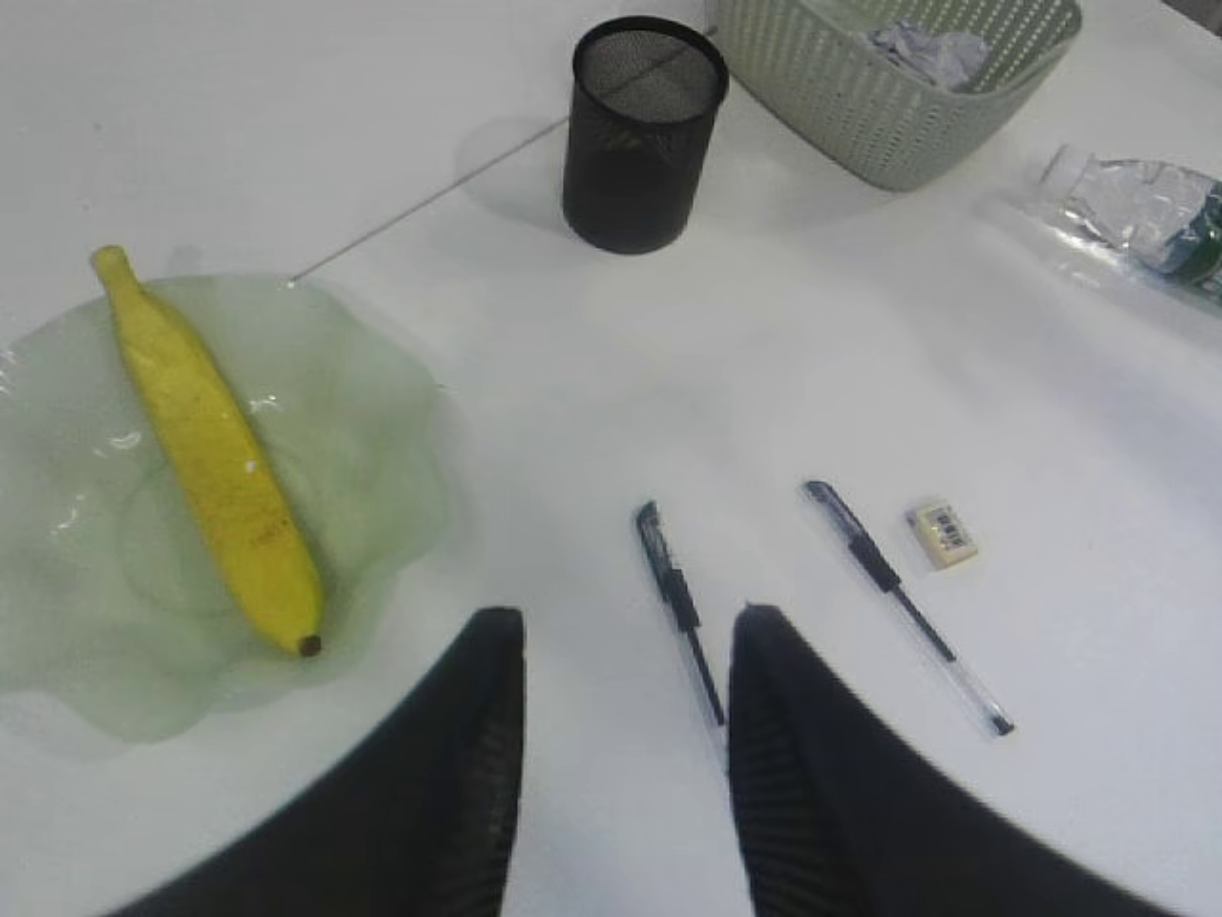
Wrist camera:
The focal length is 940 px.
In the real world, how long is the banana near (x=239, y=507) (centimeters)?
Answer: approximately 19.5 cm
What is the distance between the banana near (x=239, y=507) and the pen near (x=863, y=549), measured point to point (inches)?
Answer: approximately 11.8 in
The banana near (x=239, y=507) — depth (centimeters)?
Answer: approximately 41.7 cm
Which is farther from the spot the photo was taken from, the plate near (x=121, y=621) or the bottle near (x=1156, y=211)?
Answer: the bottle
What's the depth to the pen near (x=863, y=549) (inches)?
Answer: approximately 18.8 in
